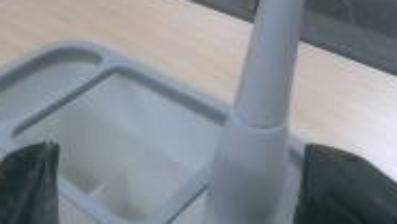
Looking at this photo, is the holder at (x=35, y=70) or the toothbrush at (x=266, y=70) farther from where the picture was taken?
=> Farther: the holder
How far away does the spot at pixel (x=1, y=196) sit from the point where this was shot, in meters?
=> Depth: 0.072 m.
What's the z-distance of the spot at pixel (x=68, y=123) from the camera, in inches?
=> About 8.9 in.
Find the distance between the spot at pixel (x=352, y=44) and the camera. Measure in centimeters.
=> Close to 183.8 cm.
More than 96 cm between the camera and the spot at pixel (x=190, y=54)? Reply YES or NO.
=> NO.
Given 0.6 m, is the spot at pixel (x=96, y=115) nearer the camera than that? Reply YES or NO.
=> YES.
